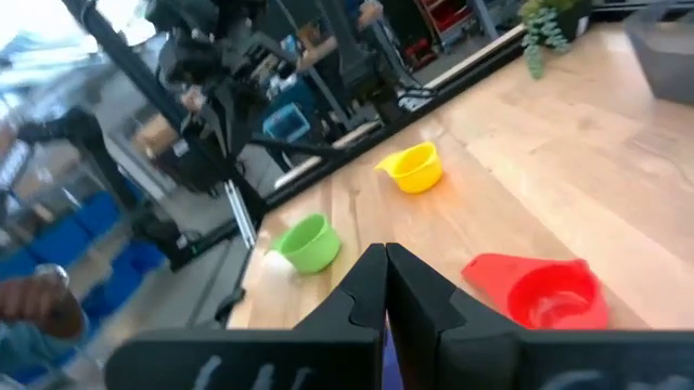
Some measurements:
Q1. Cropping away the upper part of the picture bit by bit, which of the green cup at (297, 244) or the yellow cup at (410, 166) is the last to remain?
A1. The green cup

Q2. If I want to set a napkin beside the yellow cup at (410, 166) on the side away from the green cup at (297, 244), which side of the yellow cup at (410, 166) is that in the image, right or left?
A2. Right

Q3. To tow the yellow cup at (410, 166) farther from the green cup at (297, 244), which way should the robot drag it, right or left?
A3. Right

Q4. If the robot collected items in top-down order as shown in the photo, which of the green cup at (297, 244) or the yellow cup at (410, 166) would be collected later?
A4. The green cup

